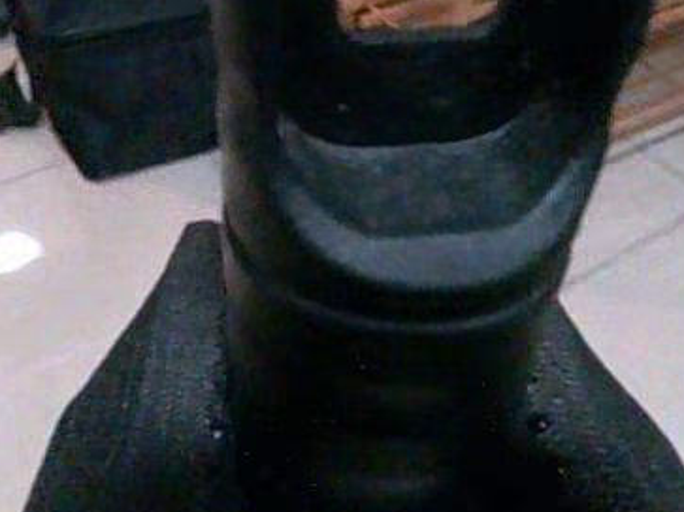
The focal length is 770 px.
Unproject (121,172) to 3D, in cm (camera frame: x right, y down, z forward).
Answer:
(-30.3, -11.4, 102.2)

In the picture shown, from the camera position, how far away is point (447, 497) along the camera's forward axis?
66 mm

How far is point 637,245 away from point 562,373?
38.29 inches

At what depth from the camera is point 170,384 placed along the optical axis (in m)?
0.06

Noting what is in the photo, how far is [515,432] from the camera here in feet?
0.22

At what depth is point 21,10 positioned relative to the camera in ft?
3.08

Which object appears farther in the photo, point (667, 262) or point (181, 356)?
point (667, 262)

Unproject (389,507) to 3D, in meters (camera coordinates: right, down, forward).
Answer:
(0.004, 0.020, 0.065)

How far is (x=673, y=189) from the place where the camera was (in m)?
1.04

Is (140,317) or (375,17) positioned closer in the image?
(140,317)

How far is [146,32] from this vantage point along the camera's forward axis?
88.3 centimetres

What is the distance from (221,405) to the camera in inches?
2.49

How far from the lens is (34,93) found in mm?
1057

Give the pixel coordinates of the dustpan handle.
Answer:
(381, 215)

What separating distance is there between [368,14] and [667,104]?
0.49m

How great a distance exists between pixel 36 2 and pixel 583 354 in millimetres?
979
